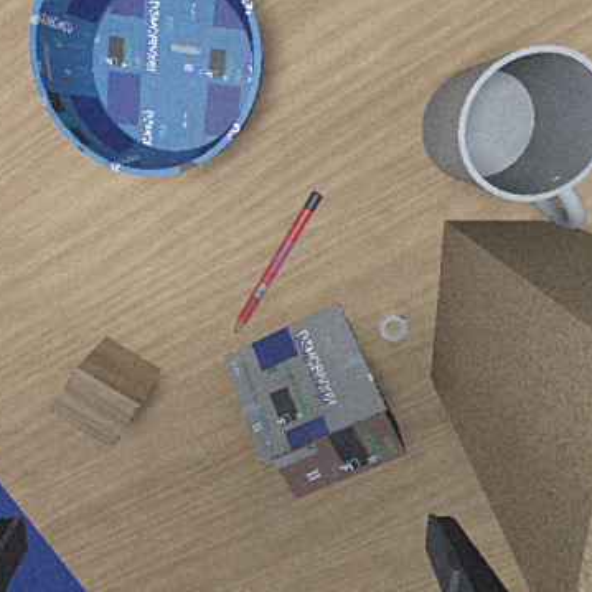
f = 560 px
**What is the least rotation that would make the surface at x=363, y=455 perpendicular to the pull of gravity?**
0°.

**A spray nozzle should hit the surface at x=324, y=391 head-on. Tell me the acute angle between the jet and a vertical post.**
35°.

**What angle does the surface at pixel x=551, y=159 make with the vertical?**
0°.

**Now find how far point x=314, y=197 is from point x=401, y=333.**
12 centimetres.

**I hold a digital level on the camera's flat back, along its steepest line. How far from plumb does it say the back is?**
73°.

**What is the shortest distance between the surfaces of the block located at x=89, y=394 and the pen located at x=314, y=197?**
6 centimetres.

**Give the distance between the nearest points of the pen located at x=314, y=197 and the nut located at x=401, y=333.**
8 centimetres.

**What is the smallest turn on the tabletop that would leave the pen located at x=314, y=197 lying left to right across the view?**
59°.

